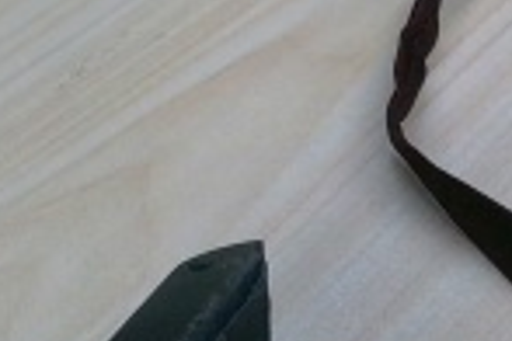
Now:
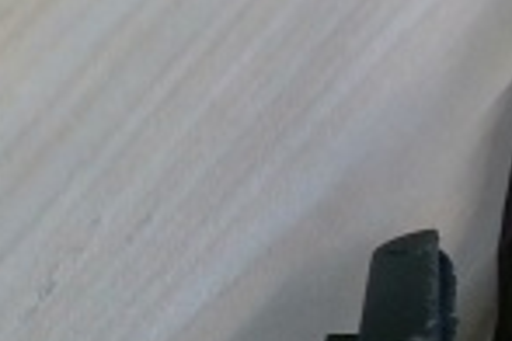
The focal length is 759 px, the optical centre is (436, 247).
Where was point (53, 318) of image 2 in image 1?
[78, 89]
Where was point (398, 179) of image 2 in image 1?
[345, 22]
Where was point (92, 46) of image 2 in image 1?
out of view
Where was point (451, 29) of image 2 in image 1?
out of view
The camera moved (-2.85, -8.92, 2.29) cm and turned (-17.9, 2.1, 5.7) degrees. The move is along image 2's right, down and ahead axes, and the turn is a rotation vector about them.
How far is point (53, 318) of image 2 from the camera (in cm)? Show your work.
Same point in image 1: (78, 89)
Lens distortion: small
With the camera's turn undone = (78, 89) rotated by (17.9, -2.1, -5.7) degrees = (-31, -145)
Parallax in y = -145 − 318 = -463 px
Pixels from centre = -145 − 247 = -392 px
Depth = (focal length × move down − pixels from centre × move ahead) ÷ parallax = (759 × (-8.92) − (-392) × 2.29) ÷ (-463) = (-6770.28 − (-897.68)) ÷ (-463) = -5872.6 ÷ (-463) = 12.7 cm
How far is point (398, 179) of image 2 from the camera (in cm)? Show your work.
Same point in image 1: (345, 22)
Lens distortion: small
With the camera's turn undone = (345, 22) rotated by (17.9, -2.1, -5.7) degrees = (261, -261)
Parallax in y = -261 − 179 = -440 px
Pixels from centre = -261 − 247 = -508 px
Depth = (focal length × move down − pixels from centre × move ahead) ÷ parallax = (759 × (-8.92) − (-508) × 2.29) ÷ (-440) = (-6770.28 − (-1163.32)) ÷ (-440) = -5606.96 ÷ (-440) = 12.7 cm
